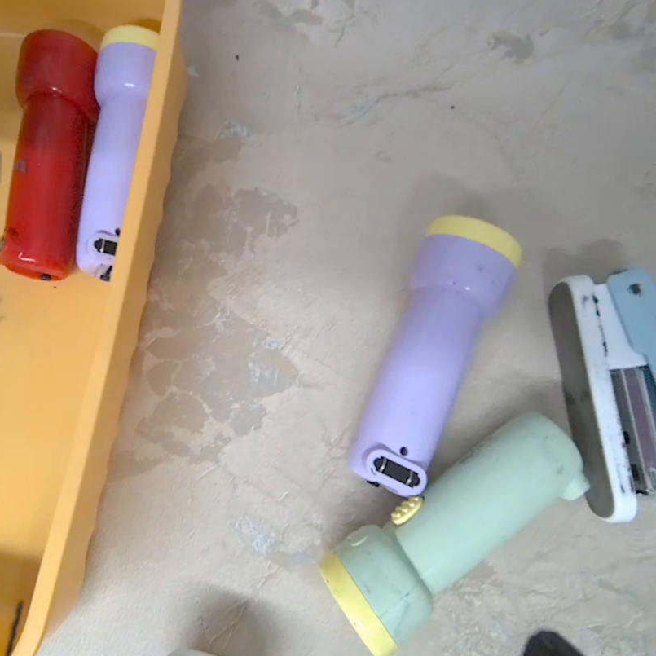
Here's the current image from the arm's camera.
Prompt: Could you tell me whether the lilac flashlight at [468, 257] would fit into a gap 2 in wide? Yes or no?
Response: yes

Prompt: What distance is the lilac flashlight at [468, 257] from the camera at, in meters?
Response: Roughly 0.247 m.

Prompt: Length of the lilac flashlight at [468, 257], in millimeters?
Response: around 120 mm

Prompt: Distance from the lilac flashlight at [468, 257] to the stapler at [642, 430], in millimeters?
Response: Straight line: 106 mm.

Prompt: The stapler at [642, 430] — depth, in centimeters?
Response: That's 24.5 cm.

